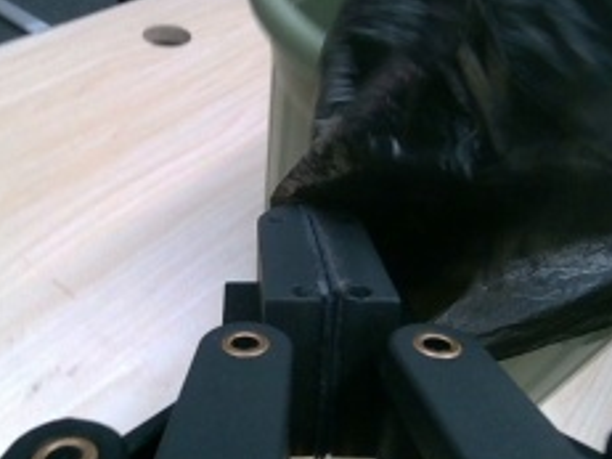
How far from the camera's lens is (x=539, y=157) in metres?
0.104

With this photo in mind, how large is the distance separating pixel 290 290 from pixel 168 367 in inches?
9.48

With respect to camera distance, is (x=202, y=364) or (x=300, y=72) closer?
(x=202, y=364)

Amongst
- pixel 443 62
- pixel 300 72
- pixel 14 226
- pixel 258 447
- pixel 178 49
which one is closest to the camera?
pixel 258 447

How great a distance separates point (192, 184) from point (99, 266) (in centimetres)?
10.0

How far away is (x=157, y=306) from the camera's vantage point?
13.01 inches

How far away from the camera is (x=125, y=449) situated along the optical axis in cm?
5.8

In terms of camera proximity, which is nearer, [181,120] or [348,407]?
[348,407]

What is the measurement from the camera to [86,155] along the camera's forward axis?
0.418 m

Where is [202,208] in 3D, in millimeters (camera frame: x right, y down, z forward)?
(-73, -15, 398)

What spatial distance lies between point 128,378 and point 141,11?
446 millimetres

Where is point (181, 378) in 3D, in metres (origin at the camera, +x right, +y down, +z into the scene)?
(-0.066, 0.078, 0.301)

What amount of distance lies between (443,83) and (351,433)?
0.211 feet

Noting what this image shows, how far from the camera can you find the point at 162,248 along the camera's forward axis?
364 mm

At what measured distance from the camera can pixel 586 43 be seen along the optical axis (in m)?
0.099

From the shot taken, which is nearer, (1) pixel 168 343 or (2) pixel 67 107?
(1) pixel 168 343

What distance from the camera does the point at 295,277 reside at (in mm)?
87

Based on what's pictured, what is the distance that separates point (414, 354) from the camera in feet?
0.236

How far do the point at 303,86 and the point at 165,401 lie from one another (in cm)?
18.6

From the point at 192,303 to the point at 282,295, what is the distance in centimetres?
26.6

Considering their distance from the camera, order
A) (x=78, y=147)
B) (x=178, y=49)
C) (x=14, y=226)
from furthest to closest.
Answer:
(x=178, y=49) → (x=78, y=147) → (x=14, y=226)

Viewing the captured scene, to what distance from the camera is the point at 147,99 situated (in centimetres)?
48.5

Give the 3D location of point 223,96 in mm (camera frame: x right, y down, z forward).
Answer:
(-74, -118, 506)
